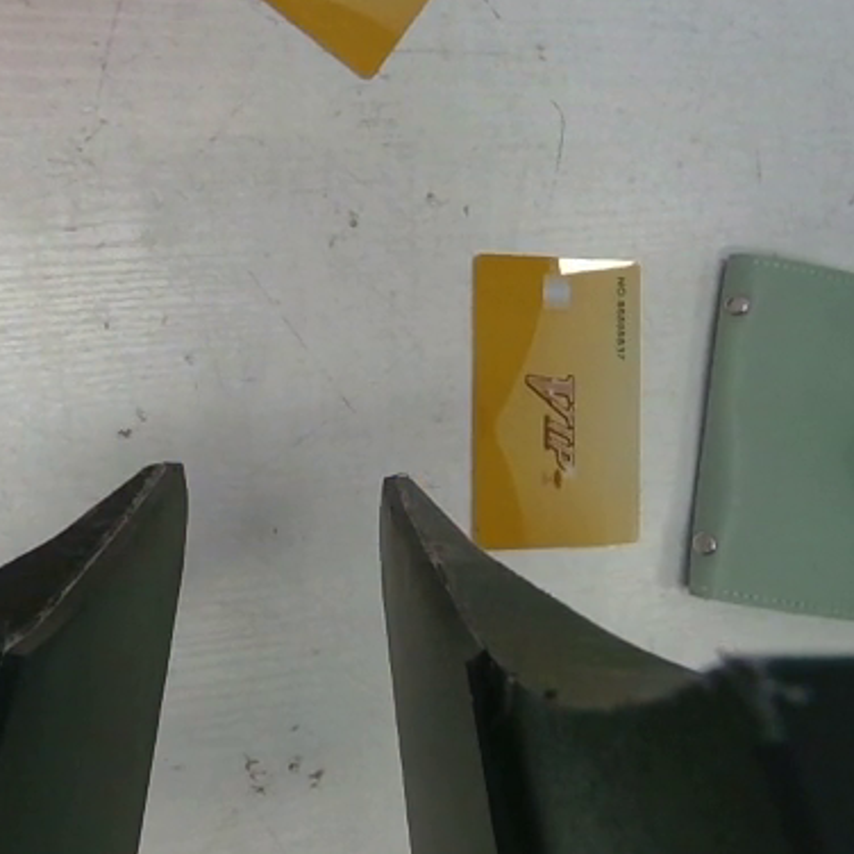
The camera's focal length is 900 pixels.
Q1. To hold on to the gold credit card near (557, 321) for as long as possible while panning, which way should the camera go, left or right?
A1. right

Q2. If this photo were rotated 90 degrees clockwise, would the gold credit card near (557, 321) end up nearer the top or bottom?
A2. bottom

